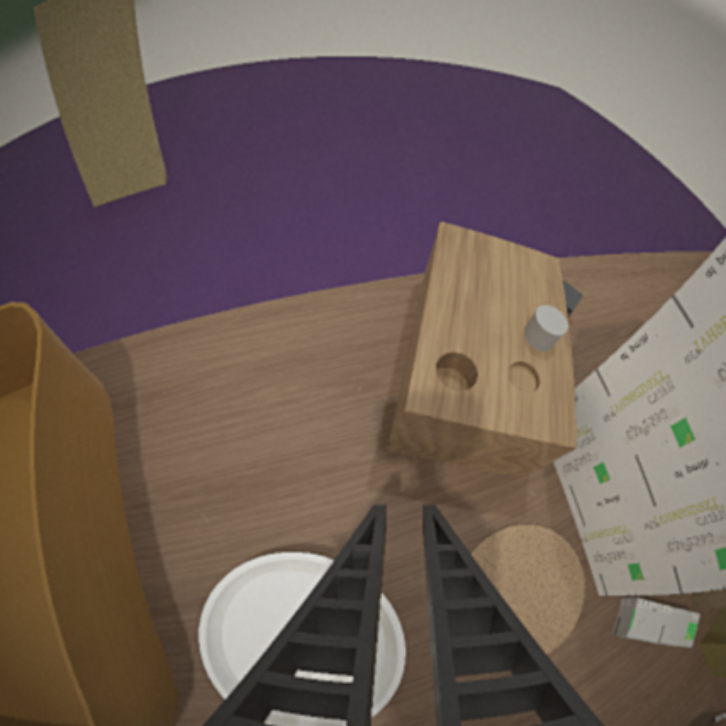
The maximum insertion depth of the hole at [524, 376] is 5 mm.
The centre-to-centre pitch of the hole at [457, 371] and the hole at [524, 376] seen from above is 40 mm.
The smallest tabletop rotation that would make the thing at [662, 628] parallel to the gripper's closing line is 25°.
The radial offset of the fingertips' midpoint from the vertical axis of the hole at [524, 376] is 105 mm.
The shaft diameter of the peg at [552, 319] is 21 mm.
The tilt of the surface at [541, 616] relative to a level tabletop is 0°.
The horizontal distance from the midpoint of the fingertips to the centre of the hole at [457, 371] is 83 mm.
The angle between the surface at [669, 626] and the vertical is 90°.
